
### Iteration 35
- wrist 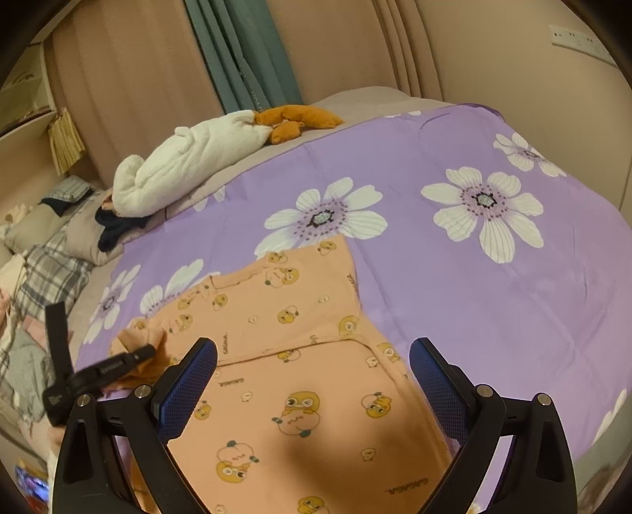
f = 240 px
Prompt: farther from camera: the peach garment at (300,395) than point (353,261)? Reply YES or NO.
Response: NO

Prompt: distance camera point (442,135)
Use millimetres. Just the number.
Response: 483

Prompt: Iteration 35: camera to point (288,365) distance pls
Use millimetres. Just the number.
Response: 238

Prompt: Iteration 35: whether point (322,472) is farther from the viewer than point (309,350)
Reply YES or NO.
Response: NO


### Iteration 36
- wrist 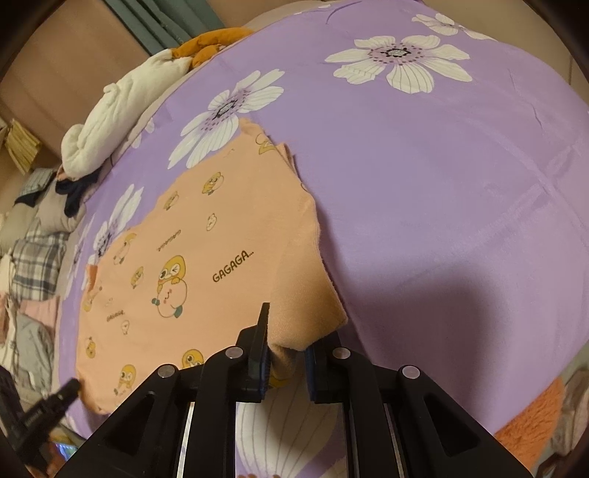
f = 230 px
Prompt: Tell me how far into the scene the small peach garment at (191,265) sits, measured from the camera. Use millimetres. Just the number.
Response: 153

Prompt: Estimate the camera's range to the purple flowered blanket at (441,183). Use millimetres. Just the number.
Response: 116

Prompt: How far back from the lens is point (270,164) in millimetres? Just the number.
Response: 155

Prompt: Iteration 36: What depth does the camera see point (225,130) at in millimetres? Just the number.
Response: 271

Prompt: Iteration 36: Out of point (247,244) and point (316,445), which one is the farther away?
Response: point (247,244)

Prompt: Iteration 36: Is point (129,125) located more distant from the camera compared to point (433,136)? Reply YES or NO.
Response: YES

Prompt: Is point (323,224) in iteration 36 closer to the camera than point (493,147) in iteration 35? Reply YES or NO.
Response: YES

